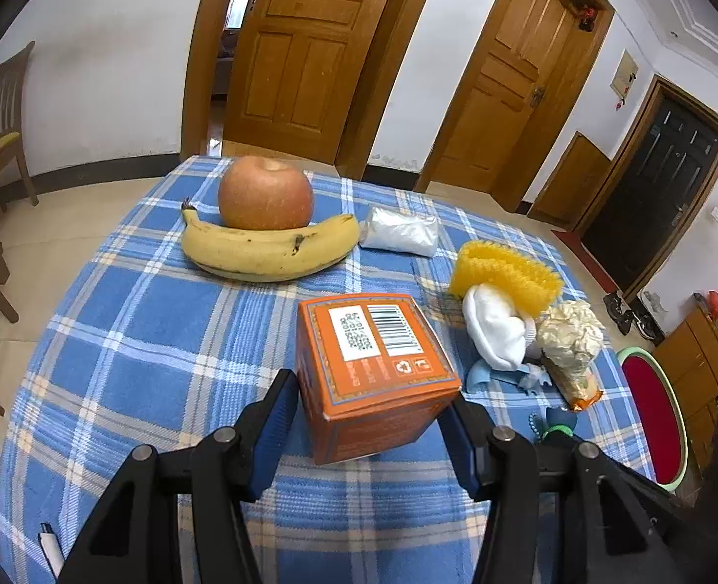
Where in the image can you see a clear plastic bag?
(401, 230)

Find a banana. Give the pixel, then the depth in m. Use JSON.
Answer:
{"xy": [269, 249], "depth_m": 0.181}

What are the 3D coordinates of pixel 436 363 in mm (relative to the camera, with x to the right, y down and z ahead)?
(25, 23, 94)

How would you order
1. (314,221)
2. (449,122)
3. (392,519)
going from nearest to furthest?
(392,519), (314,221), (449,122)

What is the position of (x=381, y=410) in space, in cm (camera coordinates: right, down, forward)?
(0.6, 3.4, 8.2)

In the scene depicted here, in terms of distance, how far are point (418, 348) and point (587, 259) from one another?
2.831m

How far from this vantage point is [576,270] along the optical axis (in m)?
1.809

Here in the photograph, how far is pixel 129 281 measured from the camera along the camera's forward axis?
16.7cm

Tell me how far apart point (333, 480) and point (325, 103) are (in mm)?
1758

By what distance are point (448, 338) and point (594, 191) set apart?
300.2cm

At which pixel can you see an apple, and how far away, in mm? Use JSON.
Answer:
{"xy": [265, 193], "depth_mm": 190}

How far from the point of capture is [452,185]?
81.01 inches

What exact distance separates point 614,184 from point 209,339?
3.209 meters

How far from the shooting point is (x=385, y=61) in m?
1.105

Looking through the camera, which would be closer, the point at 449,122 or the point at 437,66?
the point at 437,66

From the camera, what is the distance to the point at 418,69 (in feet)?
3.838

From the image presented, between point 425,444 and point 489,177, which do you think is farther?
point 489,177

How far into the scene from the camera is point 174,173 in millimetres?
275

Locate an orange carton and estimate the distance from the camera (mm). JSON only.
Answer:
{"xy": [372, 372], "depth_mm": 89}

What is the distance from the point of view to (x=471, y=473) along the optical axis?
0.220ft

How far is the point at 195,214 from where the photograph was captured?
0.217 m
